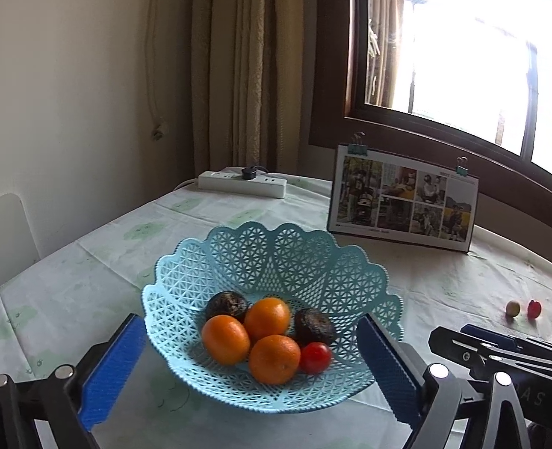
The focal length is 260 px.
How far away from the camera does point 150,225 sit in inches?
15.33

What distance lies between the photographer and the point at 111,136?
604mm

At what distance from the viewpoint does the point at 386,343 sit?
8.4cm

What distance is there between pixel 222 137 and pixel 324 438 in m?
0.844

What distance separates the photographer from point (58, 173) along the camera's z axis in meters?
0.481

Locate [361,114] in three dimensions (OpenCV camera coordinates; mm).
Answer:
(316, -402, 867)

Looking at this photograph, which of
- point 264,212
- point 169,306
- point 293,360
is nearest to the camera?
point 293,360

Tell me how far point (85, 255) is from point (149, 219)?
0.434 ft

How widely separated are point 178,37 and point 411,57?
0.845 metres

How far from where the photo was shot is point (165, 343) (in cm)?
16.0

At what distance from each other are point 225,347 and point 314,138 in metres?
0.824

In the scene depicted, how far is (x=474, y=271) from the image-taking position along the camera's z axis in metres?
0.350

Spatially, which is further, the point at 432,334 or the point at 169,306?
the point at 169,306

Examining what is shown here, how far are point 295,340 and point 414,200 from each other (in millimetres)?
325

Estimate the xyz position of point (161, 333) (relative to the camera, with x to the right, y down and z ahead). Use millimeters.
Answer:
(-82, 79, 166)

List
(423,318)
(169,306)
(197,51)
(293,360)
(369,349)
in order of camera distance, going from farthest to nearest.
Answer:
(197,51) > (423,318) > (169,306) > (293,360) > (369,349)

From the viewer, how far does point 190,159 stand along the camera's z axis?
2.974 ft

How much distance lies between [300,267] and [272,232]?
5.1 centimetres

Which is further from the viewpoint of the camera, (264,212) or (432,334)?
(264,212)

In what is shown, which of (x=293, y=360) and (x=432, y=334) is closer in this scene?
(x=432, y=334)

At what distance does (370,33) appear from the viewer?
0.742 metres

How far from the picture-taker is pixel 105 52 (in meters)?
0.484

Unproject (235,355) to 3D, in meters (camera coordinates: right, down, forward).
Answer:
(-0.029, 0.097, 0.176)
